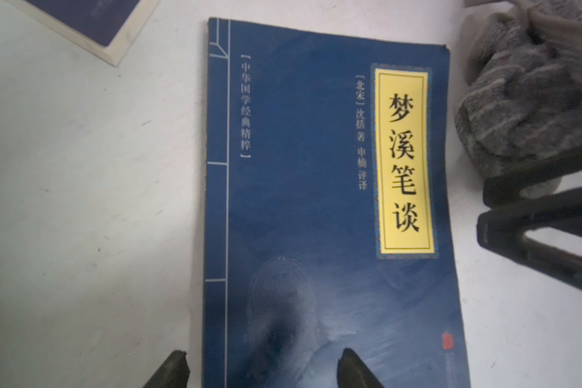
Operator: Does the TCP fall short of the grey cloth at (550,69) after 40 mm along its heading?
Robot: yep
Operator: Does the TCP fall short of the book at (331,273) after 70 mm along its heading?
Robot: nope
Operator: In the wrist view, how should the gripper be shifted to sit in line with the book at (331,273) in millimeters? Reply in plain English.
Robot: To point right at the book at (331,273), I need to shift 35 mm right and 1 mm up.
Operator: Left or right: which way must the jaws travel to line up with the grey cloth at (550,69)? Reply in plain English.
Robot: Relative to the end effector, the grey cloth at (550,69) falls on the right.
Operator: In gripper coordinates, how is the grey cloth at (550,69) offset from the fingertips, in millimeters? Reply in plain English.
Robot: In the end effector's own frame, reaching the grey cloth at (550,69) takes a move of 147 mm right, 92 mm up and 88 mm forward.
